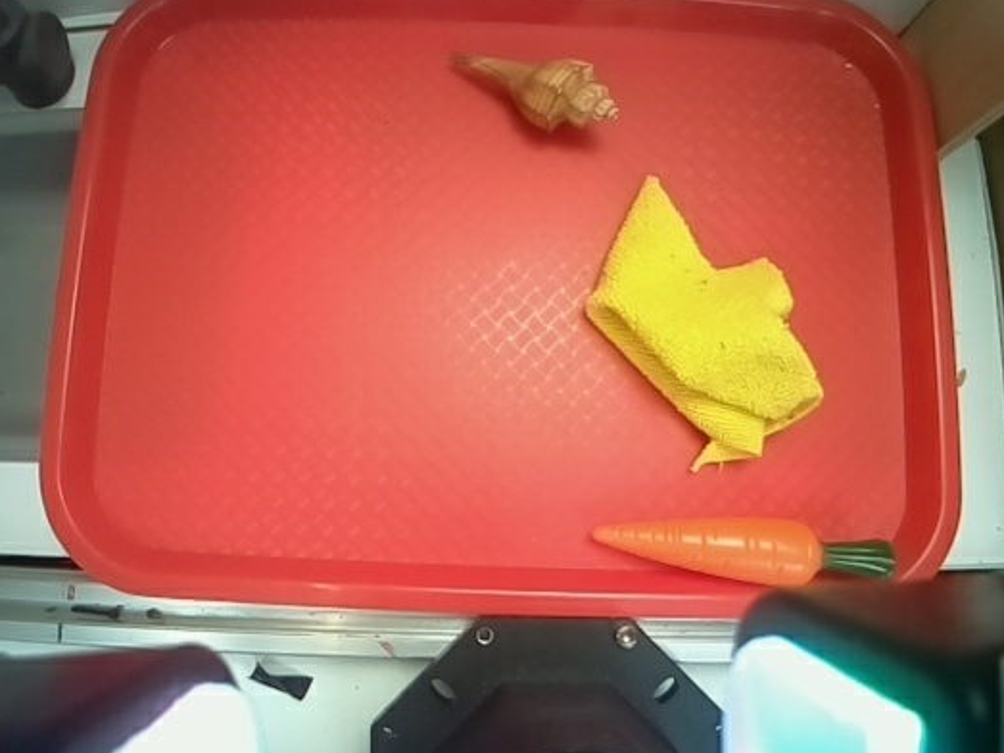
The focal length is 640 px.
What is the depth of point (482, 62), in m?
0.295
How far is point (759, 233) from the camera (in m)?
0.300
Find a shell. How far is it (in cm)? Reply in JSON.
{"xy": [542, 89], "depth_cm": 27.3}
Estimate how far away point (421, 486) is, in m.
0.285
